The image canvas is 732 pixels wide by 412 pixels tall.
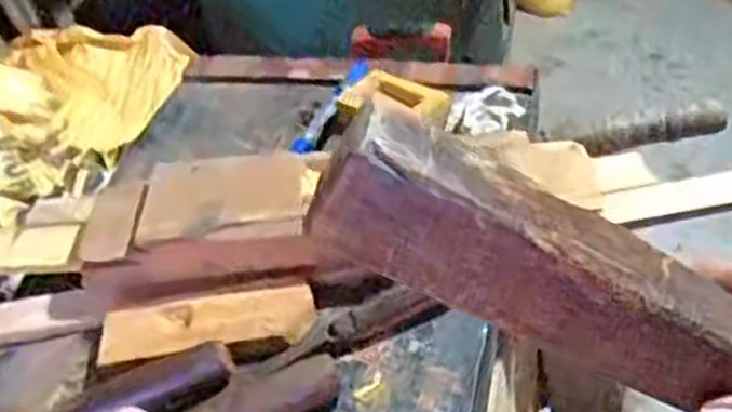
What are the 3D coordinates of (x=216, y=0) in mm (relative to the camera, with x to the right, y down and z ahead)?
(-346, -484, 2077)

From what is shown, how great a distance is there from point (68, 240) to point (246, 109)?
9.54 inches

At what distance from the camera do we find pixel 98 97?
151.2 cm

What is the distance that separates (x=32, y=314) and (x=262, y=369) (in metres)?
0.207

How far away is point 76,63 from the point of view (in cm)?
153.3

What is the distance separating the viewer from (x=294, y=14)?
207.0cm

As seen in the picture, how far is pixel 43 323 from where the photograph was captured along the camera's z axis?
685 mm

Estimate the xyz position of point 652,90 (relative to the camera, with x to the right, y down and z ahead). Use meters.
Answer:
(0.715, -0.289, 2.017)

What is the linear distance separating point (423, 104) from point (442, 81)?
0.156 feet

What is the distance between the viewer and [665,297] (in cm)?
25.2

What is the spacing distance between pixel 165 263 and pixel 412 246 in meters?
0.452

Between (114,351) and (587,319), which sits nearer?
(587,319)

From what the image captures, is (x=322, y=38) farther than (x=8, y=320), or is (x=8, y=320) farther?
(x=322, y=38)

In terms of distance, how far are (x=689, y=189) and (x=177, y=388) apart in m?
0.432

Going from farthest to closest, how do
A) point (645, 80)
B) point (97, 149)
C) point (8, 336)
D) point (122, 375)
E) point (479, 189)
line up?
point (645, 80) > point (97, 149) > point (8, 336) > point (122, 375) > point (479, 189)

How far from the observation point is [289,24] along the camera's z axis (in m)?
2.110

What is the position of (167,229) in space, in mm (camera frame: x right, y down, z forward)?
(-147, 19, 651)

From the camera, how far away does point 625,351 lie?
0.257m

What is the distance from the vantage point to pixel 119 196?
71.9 cm

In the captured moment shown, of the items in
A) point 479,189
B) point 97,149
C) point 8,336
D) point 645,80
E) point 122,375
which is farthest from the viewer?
point 645,80

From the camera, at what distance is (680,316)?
0.822 feet

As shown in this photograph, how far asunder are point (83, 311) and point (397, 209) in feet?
1.648

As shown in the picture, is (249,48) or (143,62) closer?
(143,62)
